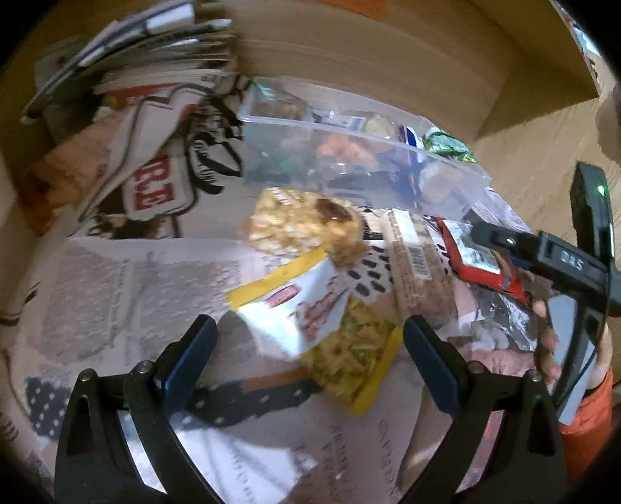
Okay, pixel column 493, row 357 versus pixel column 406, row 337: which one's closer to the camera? pixel column 406, row 337
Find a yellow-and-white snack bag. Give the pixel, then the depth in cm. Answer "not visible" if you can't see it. column 322, row 326, 12.1 cm
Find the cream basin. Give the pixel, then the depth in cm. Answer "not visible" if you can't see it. not visible
